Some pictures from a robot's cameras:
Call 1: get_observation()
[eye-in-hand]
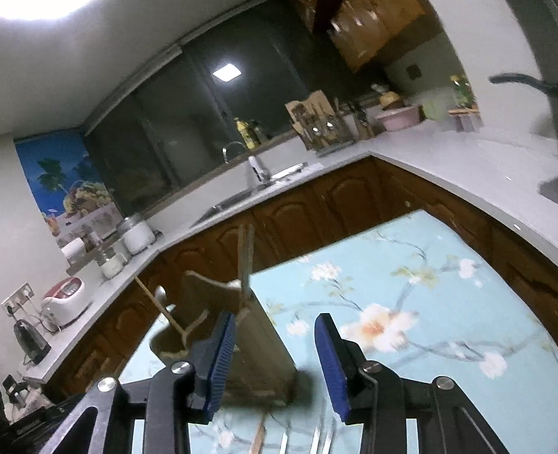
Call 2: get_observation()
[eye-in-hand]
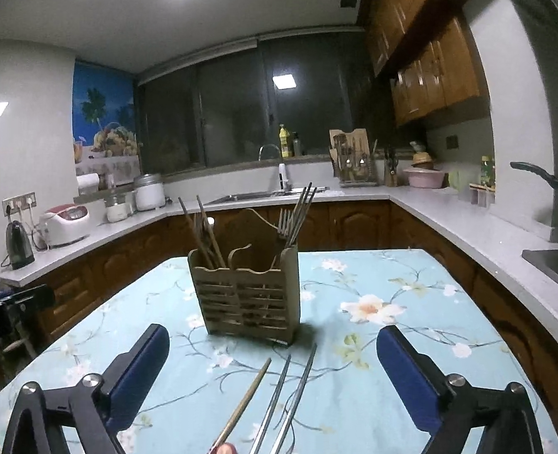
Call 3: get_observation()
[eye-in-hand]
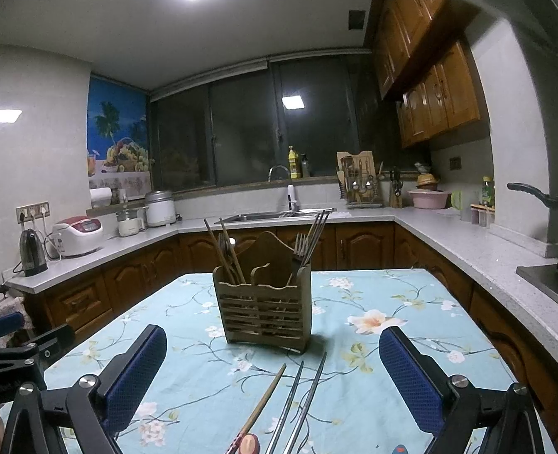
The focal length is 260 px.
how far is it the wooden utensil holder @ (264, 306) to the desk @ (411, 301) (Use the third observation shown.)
roughly 13.1 inches
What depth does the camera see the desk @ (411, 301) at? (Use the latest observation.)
roughly 19.2 inches
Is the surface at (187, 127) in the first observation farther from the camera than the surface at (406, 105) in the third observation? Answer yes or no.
yes
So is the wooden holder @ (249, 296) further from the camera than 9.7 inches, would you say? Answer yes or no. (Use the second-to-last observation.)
yes
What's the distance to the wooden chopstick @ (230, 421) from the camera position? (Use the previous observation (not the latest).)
roughly 8.1 inches
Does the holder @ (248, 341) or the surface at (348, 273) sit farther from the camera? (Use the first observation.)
the surface at (348, 273)
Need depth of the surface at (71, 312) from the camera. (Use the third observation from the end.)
roughly 37.8 inches
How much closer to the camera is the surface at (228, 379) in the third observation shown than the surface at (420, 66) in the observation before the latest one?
29.9 inches
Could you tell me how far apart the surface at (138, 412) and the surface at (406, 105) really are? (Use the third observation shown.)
roughly 80.6 inches
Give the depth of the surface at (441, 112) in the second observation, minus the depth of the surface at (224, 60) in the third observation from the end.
-25.9 inches
